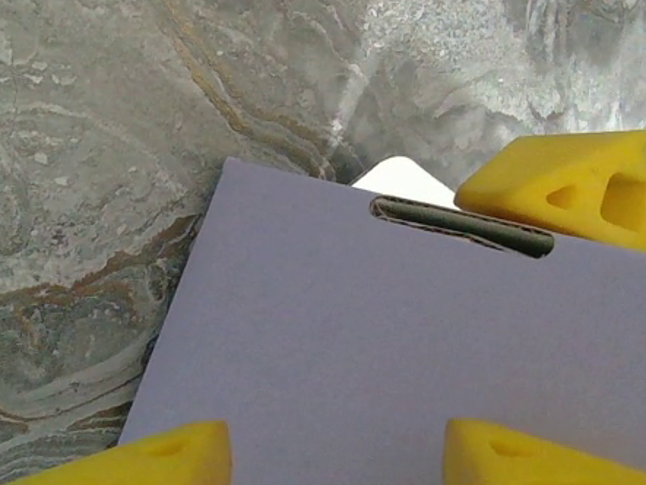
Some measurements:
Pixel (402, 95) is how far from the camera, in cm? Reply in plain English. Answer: Its depth is about 21.0 cm.
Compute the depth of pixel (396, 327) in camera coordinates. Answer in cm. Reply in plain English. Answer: Roughly 11.1 cm from the viewpoint.
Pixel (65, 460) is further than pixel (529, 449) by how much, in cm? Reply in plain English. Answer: 7.0 cm behind.
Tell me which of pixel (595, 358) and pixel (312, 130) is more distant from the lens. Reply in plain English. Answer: Pixel (312, 130), I'd say.
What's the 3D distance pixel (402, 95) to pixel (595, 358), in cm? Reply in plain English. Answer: It comes to 14.1 cm.
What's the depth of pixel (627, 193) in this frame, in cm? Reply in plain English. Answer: That's 12.0 cm.
